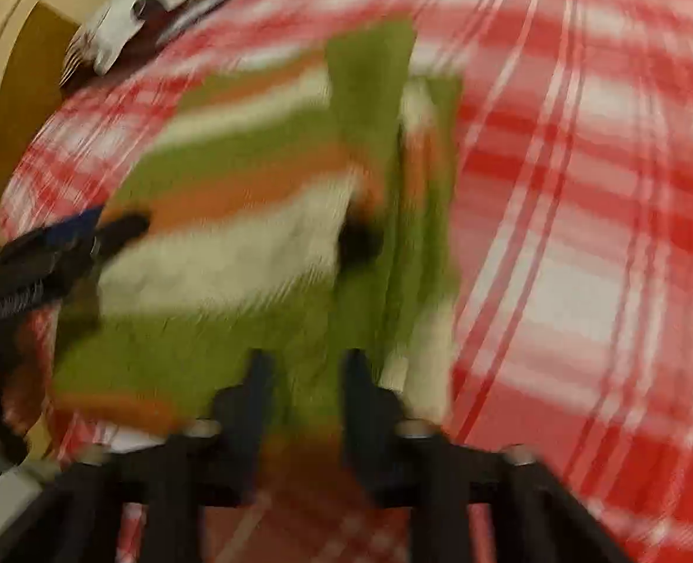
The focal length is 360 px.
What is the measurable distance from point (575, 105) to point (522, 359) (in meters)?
0.150

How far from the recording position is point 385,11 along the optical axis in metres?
0.275

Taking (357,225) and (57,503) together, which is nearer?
(57,503)

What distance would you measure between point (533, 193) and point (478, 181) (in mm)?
27

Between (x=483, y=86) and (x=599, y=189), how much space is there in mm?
98

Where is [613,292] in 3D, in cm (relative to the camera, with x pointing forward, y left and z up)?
(11.3, -10.7, -0.6)

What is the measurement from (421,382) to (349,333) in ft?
0.109

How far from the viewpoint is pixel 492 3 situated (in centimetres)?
23.5

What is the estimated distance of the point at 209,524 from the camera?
11.6cm

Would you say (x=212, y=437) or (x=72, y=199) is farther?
(x=72, y=199)

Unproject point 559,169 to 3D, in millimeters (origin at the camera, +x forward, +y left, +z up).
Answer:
(144, -104, 51)

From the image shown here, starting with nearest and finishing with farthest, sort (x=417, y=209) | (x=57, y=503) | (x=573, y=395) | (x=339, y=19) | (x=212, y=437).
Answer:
(x=57, y=503) < (x=212, y=437) < (x=573, y=395) < (x=417, y=209) < (x=339, y=19)

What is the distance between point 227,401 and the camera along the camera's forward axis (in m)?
0.088

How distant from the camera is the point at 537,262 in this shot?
130 millimetres

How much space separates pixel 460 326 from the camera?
5.08 inches

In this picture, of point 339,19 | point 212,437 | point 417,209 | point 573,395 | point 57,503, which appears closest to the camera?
point 57,503

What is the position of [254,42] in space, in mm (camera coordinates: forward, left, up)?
(329, 98, 270)

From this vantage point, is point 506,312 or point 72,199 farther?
point 72,199

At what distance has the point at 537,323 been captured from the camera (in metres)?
0.119

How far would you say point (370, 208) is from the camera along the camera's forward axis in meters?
0.144

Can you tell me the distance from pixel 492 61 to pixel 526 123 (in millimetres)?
70

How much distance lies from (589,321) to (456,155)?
0.325 feet

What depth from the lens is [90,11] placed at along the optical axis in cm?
47.0
